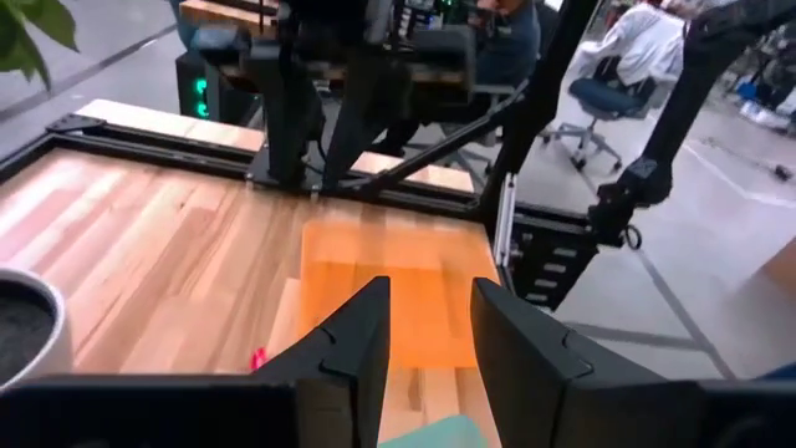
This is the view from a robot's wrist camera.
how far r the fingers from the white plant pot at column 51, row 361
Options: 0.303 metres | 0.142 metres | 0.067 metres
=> 0.303 metres
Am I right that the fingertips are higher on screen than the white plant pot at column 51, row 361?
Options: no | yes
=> yes
